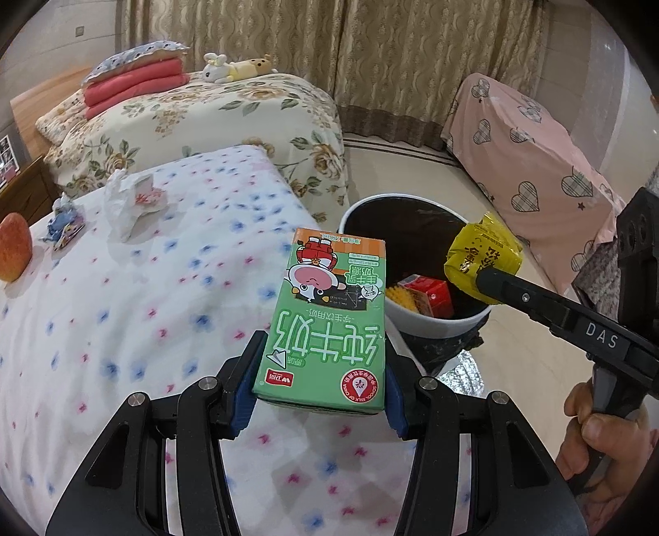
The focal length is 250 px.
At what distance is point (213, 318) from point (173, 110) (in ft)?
3.036

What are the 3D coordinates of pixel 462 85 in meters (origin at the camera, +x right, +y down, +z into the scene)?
(1.138, -1.460, 1.351)

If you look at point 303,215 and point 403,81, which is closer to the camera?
point 303,215

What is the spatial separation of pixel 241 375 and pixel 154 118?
102.9cm

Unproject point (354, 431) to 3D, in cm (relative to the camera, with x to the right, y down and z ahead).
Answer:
(2.1, 9.1, 12.3)

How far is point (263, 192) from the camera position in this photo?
0.269m

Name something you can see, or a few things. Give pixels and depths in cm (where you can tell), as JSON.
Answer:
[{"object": "green milk carton", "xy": [325, 325], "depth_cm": 10.0}, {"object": "small blue wrapper", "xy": [61, 224]}, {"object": "bed", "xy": [123, 309], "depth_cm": 15.9}, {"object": "apple", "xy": [15, 251]}, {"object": "crumpled tissue", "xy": [132, 202], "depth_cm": 19.3}]

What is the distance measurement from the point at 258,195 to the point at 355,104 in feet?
6.018

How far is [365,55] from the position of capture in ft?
4.286

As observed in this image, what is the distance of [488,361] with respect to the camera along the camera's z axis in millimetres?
669

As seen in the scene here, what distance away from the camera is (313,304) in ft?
0.344

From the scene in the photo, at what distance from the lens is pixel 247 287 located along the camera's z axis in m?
0.183

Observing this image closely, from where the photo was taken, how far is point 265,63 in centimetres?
96.8

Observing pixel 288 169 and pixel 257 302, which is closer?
pixel 257 302

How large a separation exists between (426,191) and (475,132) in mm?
710

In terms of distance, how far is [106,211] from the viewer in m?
0.189

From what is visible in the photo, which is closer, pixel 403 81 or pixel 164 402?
pixel 164 402

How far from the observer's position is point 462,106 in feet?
4.623
